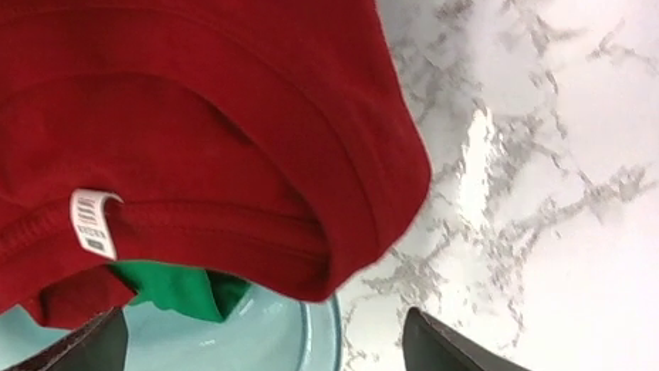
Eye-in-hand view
Q: left or right: the red cloth seen at [185, 61] position relative to gripper in the image?
A: left
Q: Compared with the red cloth seen at [185, 61], is the white neck label seen at [88, 203] down or up in the picture?
A: down
Q: For the white neck label seen at [88, 203] to end up horizontally centred in the image, which way sideways does it need to move?
A: right
